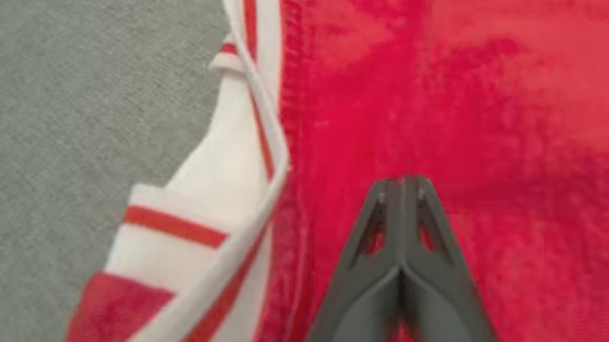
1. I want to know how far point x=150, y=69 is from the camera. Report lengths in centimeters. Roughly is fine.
The camera is 18 cm from point x=150, y=69.
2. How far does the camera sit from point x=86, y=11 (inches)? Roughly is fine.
Around 8 in.
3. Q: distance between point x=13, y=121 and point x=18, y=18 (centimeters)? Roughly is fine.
They're about 6 cm apart.
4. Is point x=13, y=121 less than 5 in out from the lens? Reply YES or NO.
NO
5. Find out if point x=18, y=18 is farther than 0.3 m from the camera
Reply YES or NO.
NO
